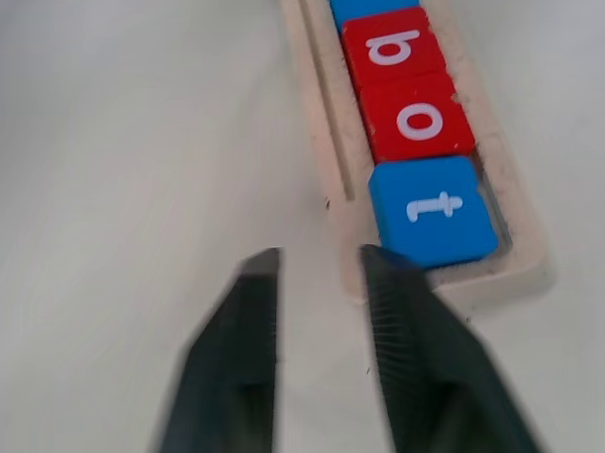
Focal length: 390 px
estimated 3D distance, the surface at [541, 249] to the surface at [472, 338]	6 centimetres
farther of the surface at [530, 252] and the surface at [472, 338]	the surface at [530, 252]
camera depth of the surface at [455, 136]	12 centimetres
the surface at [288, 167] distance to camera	14 centimetres
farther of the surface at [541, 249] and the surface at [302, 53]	the surface at [302, 53]
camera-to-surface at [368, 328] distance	11 centimetres
